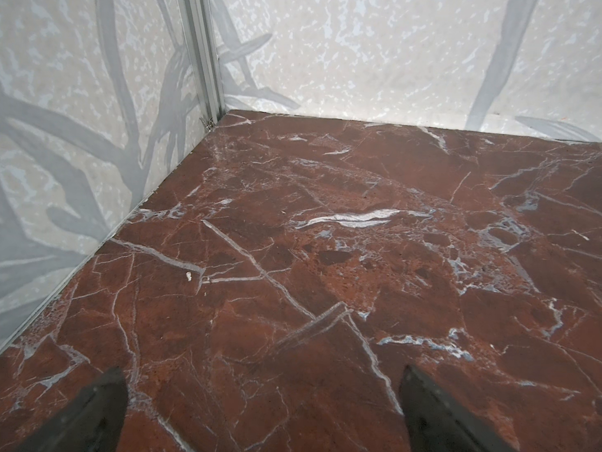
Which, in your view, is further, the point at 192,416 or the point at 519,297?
the point at 519,297

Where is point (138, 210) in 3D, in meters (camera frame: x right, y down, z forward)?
(-0.173, -0.015, 0.270)

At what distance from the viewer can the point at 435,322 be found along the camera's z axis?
8.02 inches

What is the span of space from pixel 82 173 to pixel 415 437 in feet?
1.12

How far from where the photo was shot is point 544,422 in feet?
0.55

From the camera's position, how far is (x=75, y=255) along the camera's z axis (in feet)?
0.90

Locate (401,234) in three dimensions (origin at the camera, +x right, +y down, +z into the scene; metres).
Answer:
(0.085, 0.007, 0.258)

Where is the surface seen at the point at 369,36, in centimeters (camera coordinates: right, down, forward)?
(8.4, -22.9, 37.2)

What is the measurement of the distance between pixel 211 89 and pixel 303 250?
322 millimetres

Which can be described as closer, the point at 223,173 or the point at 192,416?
the point at 192,416

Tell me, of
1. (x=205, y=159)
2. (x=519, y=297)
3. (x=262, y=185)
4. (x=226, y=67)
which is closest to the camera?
(x=519, y=297)

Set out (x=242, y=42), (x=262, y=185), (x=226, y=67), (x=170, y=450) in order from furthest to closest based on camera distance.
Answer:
1. (x=226, y=67)
2. (x=242, y=42)
3. (x=262, y=185)
4. (x=170, y=450)

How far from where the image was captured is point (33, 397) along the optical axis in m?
0.15

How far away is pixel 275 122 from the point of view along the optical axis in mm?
401

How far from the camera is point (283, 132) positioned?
0.38 metres

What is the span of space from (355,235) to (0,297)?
32.2 cm

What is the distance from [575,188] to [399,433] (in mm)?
289

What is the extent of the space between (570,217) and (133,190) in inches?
18.16

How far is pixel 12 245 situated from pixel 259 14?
1.278 feet

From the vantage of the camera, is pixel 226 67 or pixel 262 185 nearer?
pixel 262 185

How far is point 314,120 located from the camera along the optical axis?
0.40 meters

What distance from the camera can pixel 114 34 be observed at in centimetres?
27.7

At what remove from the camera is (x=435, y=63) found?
0.38 meters
